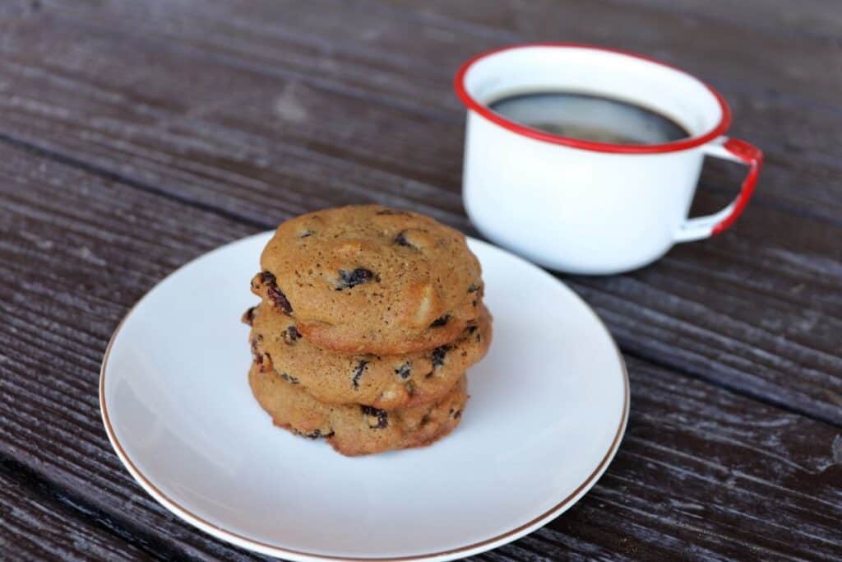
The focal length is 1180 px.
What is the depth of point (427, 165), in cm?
52.5
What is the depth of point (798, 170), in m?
0.54
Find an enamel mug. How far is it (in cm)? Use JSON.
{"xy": [591, 175], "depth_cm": 41.6}
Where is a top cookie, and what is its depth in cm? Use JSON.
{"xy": [372, 279], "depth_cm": 34.1}
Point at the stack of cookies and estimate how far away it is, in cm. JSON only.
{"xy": [366, 327], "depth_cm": 33.7}
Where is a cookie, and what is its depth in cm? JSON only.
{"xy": [363, 367], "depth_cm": 34.5}
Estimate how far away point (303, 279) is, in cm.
34.3
